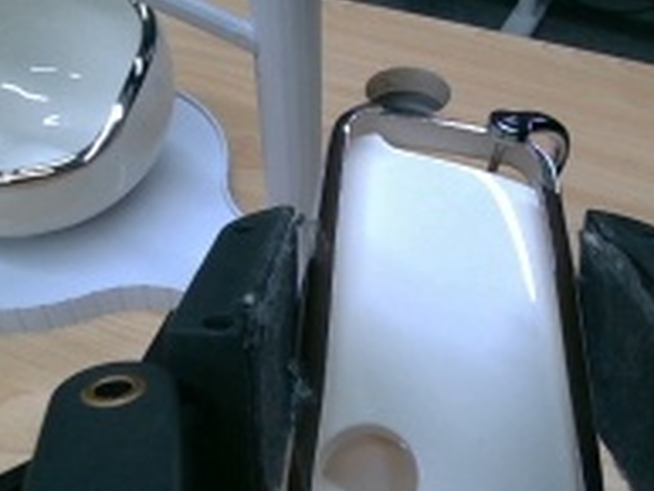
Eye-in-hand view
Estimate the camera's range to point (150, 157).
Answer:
Close to 12.6 inches.
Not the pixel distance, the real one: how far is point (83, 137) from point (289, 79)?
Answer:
7.1 inches or so.
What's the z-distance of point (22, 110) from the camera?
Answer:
The camera is 14.0 inches from point (22, 110).
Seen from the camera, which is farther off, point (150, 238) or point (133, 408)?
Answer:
Looks like point (150, 238).
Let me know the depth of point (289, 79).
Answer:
Estimated at 8.2 inches.
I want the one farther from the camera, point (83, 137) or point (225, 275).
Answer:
Point (83, 137) is the more distant one.
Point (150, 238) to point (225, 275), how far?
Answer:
Close to 9.9 inches.
